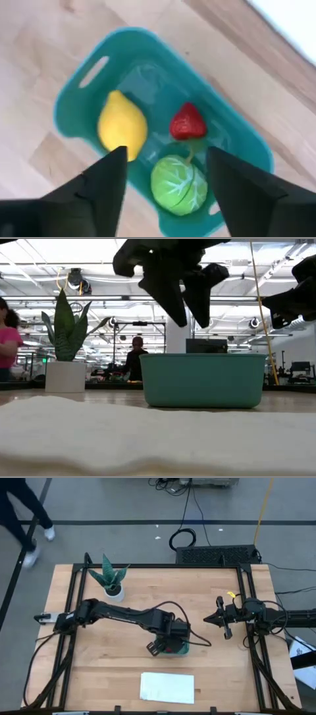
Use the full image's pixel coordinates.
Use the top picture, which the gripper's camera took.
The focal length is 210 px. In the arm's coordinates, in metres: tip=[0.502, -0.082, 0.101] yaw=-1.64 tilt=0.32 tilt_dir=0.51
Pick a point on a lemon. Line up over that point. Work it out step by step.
Lemon: at (122, 125)
Going straight down, the gripper lands at: (176, 136)
Error right in the image ≈ -0.041 m
Error up in the image ≈ 0.011 m
Image right, in the arm's axes = (cos(yaw), sin(yaw)) = (cos(-1.64), sin(-1.64)) = (-0.069, -0.998)
Image up, in the arm's axes = (-sin(yaw), cos(yaw)) = (0.998, -0.069)
Move = error right × image right + error up × image up = -0.041 × (-0.069, -0.998) + 0.011 × (0.998, -0.069) = (0.014, 0.040) m
Target = tip + move = (0.502, -0.082) + (0.014, 0.040) = (0.516, -0.042) m
Length of the move = √(0.014² + 0.040²) = 0.042 m
Already lined up (within 0.02 m)? 0.042 ≥ 0.02, so no
